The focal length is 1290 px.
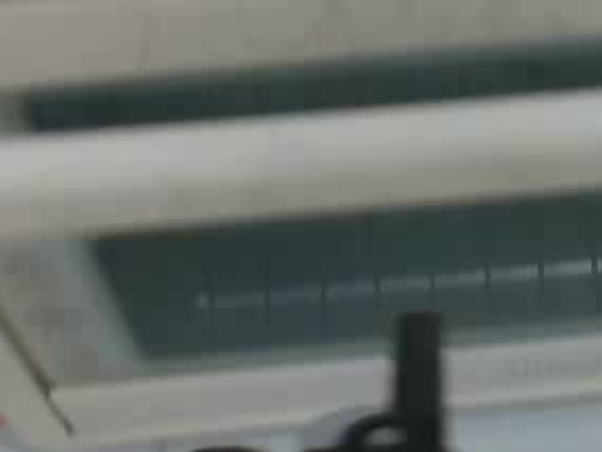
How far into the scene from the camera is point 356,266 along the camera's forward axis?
0.589 meters

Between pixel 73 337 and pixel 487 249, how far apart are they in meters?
0.205

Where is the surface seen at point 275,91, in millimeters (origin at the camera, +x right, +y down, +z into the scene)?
(-7, -37, 354)

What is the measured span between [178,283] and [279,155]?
1.021 ft

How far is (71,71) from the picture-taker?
32.6 centimetres

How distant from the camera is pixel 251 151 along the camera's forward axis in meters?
0.284

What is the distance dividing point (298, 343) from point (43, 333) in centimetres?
14.0

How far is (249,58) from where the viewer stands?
12.76 inches

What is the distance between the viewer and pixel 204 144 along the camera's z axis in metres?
0.286

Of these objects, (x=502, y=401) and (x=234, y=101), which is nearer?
(x=234, y=101)

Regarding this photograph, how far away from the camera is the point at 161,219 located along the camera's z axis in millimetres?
293

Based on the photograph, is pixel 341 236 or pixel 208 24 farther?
pixel 341 236

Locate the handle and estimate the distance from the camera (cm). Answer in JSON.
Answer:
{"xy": [508, 144], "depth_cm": 28.7}

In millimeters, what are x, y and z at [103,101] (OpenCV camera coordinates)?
(-51, -32, 345)

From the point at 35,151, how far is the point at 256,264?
0.309 meters

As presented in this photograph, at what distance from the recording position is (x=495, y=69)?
355 millimetres

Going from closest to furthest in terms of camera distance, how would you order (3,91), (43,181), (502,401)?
(43,181) < (3,91) < (502,401)

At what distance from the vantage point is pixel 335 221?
0.600 metres
